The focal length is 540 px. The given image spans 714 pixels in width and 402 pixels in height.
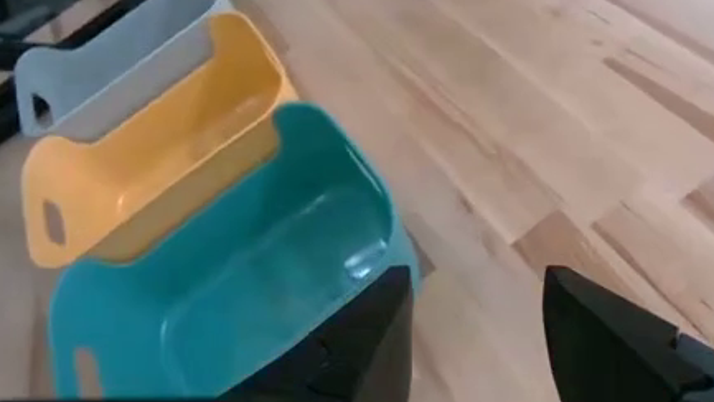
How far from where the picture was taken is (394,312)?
81 millimetres

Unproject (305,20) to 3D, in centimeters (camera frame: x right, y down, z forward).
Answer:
(-4.7, -17.4, 52.3)

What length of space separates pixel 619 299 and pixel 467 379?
8.93 inches

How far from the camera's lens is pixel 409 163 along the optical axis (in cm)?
38.4

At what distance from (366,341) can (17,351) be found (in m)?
0.484

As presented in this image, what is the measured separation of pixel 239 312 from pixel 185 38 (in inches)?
8.66

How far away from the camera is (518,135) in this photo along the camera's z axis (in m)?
0.355

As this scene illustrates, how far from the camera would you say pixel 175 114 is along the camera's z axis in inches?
18.61

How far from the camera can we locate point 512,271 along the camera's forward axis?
1.022 ft

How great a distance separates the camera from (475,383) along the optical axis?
290 millimetres

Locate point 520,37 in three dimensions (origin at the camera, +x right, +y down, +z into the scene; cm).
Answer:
(12.6, -12.7, 39.6)

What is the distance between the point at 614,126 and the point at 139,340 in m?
0.346

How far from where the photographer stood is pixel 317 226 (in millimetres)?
388

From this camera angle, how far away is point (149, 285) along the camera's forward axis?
1.276 feet

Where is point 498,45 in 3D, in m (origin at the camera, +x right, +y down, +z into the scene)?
(0.110, -0.121, 0.401)

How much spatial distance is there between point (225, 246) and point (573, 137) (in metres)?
0.252

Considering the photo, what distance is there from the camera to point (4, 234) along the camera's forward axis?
1.811 feet

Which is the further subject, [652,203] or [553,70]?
[553,70]

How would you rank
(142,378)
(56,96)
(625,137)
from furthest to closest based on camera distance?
(56,96)
(142,378)
(625,137)

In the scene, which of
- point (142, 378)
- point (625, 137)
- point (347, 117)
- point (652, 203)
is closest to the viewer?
point (652, 203)

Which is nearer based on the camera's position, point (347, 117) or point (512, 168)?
point (512, 168)

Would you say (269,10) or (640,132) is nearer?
(640,132)

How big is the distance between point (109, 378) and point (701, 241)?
0.354 metres
